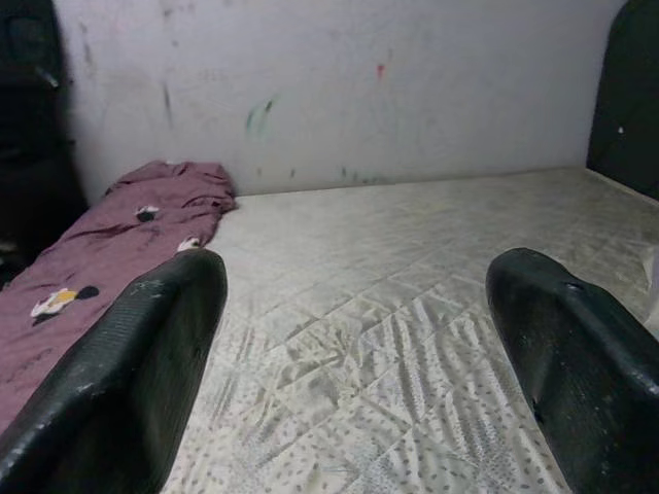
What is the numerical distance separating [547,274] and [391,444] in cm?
48.1

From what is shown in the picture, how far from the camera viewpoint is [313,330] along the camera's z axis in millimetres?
717

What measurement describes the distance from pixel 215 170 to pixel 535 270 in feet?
4.477

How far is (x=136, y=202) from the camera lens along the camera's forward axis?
1233 millimetres

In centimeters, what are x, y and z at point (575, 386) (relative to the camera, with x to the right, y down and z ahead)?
(4.0, 2.3, 6.9)

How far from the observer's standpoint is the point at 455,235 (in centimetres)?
99.0

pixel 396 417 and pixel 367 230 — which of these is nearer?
pixel 396 417

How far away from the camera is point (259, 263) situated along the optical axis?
3.143 ft

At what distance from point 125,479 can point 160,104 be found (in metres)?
1.447

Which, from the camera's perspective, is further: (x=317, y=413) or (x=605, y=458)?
(x=317, y=413)

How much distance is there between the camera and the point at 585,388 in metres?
0.067

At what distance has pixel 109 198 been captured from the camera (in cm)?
128.2

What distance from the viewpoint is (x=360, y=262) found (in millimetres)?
918

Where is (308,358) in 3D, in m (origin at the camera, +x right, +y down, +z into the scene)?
(-0.040, 0.177, 0.656)

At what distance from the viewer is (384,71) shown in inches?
49.86

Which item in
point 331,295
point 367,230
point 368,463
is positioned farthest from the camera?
point 367,230

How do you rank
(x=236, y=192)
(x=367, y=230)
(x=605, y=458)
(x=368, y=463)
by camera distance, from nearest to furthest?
(x=605, y=458) < (x=368, y=463) < (x=367, y=230) < (x=236, y=192)

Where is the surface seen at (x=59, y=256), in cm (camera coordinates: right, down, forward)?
(-68.4, 2.8, 103.6)

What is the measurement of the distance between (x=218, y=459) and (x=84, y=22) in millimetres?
1313

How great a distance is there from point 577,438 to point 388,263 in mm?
835

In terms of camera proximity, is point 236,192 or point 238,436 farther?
point 236,192

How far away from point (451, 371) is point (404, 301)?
0.192 m

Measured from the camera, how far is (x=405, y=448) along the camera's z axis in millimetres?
495
